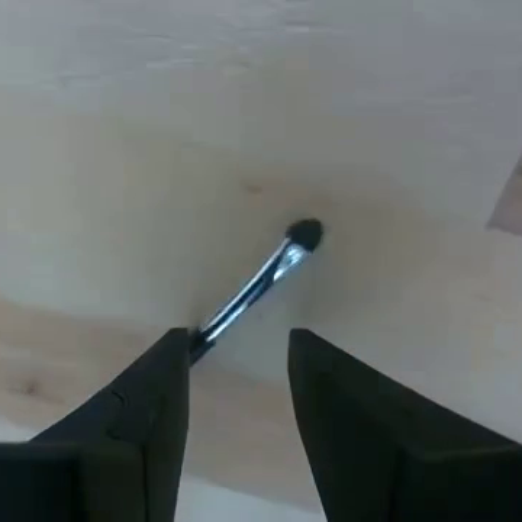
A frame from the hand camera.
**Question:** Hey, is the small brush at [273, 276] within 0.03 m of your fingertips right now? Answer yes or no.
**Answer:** Yes.

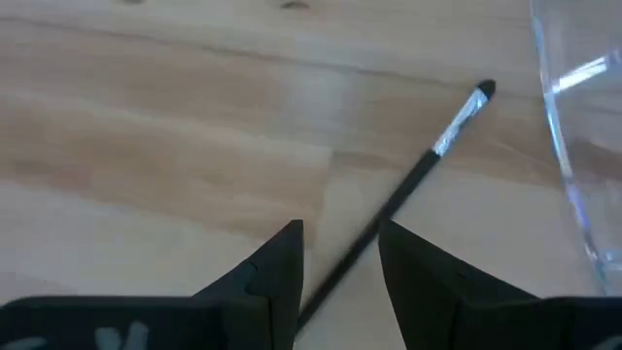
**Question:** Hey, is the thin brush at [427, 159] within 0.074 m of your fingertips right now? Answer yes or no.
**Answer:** Yes.

